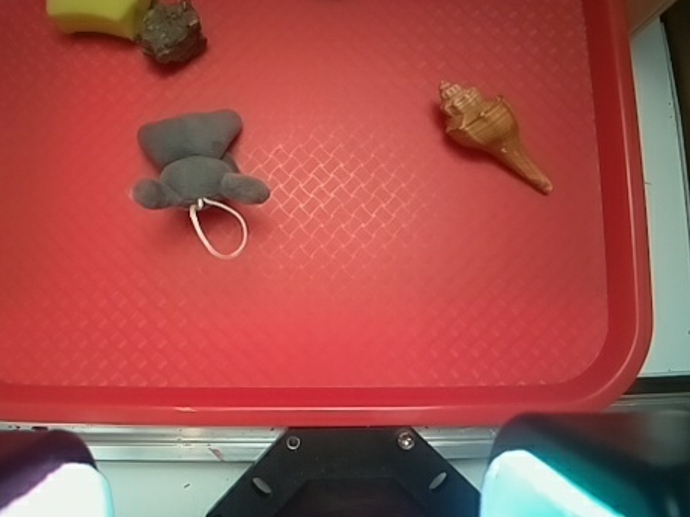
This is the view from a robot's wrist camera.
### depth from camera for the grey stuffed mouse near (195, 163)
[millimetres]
Estimated at 272 millimetres.

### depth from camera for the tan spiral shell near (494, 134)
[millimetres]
Estimated at 285 millimetres.

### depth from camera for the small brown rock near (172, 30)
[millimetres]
Estimated at 291 millimetres.

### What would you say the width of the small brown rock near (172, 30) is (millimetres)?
My estimate is 41 millimetres.

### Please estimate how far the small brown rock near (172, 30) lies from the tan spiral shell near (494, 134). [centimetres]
Roughly 20.0 centimetres.

